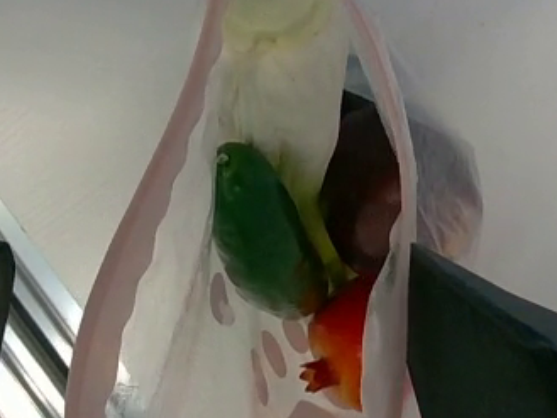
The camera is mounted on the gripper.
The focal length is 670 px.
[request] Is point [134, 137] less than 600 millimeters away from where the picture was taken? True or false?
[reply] True
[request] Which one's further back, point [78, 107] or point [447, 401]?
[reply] Point [78, 107]
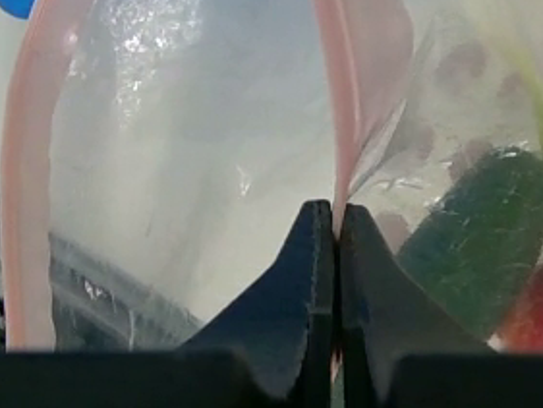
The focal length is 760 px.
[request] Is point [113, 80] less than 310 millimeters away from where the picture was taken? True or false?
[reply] False
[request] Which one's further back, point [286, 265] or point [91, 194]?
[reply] Point [91, 194]
